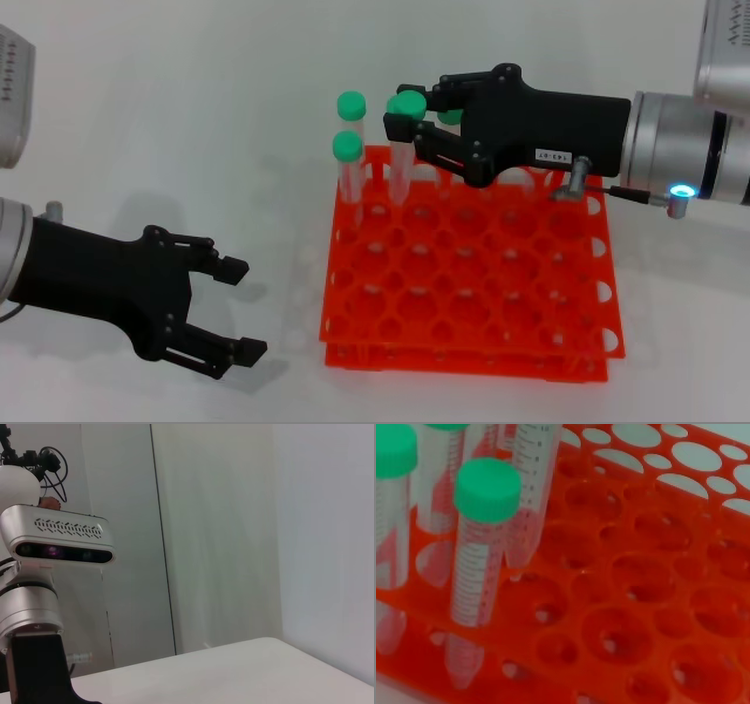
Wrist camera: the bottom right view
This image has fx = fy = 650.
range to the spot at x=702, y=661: 10.9 in
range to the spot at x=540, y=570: 10.6 in
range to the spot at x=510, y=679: 11.1 in
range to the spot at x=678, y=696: 9.3 in
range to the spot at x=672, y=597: 10.7 in
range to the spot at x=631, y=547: 11.4 in
